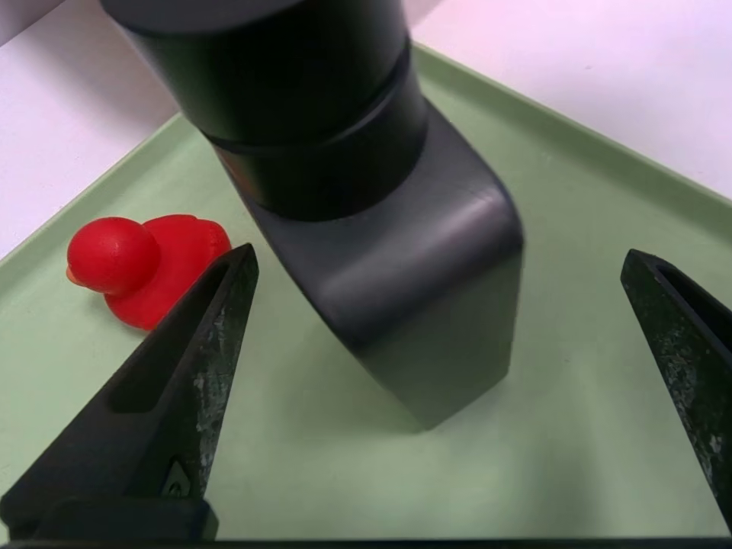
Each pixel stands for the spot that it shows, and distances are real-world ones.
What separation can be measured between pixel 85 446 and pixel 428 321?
5.2 centimetres

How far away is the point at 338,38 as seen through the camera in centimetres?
5.1

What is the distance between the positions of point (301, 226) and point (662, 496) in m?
0.13

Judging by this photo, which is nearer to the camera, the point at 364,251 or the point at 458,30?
the point at 364,251

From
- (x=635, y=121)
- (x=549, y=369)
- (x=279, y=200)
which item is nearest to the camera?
(x=279, y=200)

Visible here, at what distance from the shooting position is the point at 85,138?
257 mm

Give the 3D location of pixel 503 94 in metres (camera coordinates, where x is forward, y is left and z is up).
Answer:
(0.195, -0.056, 0.073)

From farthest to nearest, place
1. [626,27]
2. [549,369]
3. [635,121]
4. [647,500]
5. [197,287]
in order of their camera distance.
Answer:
[626,27]
[635,121]
[549,369]
[647,500]
[197,287]

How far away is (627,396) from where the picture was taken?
14.6cm

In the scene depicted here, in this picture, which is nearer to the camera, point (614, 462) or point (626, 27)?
point (614, 462)

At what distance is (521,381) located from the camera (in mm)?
156

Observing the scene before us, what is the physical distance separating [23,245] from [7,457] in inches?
3.27

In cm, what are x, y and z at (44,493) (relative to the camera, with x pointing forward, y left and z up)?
(6.4, 4.0, -2.8)

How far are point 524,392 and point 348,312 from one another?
0.10 meters

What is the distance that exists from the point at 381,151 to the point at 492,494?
0.388 ft

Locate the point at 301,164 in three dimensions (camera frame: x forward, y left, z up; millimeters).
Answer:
(63, 8, 14)

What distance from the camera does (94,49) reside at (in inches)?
11.34

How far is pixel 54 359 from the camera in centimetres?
20.0

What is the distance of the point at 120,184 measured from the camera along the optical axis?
22.4 centimetres

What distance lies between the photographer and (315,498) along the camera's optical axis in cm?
15.5

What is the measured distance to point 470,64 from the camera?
222 mm

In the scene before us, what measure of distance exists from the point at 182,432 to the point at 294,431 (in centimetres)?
9.0
